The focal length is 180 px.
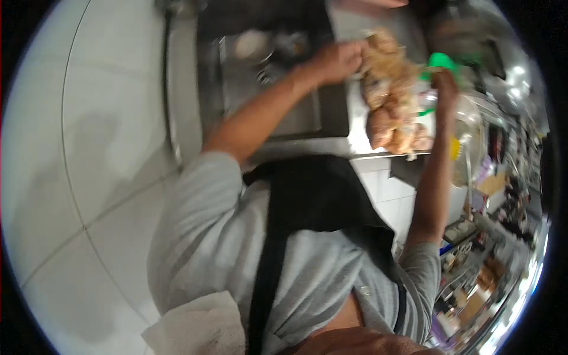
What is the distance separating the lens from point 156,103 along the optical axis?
41.4cm

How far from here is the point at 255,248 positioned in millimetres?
162

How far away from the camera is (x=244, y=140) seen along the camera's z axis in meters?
0.32

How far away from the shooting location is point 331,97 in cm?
70.6

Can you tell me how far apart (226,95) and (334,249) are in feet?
2.39

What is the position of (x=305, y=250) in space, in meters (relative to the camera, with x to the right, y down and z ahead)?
(0.028, 0.070, 0.168)

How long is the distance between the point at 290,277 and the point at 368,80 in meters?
0.50

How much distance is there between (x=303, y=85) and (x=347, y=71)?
0.09 meters

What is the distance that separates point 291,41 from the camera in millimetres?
521

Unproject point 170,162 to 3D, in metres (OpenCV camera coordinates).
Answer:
(-0.306, -0.047, 0.461)

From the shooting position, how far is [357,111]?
17.47 inches

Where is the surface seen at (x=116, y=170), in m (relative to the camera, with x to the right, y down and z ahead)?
(-0.377, -0.021, 0.305)

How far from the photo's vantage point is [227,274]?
13.9 cm

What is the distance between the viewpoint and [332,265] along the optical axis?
16.1 centimetres

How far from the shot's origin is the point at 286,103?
0.31 m
